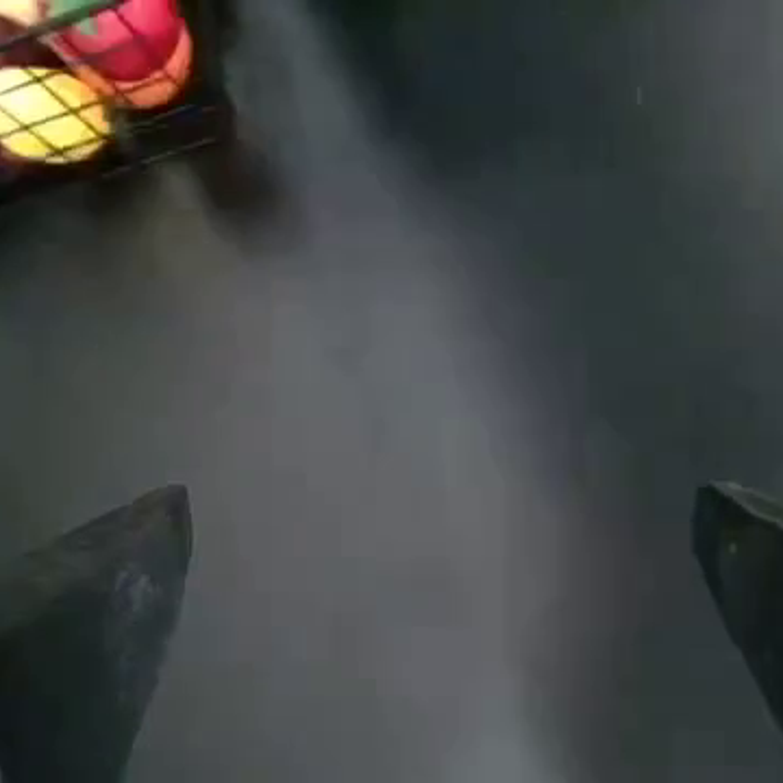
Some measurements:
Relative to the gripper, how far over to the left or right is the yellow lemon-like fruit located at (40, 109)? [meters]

0.202 m left

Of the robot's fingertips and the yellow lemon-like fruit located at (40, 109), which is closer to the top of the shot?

the yellow lemon-like fruit located at (40, 109)

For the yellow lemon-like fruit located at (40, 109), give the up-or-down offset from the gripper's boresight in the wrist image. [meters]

0.067 m up

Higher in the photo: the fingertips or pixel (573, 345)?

pixel (573, 345)

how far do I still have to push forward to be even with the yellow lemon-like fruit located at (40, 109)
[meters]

0.321 m

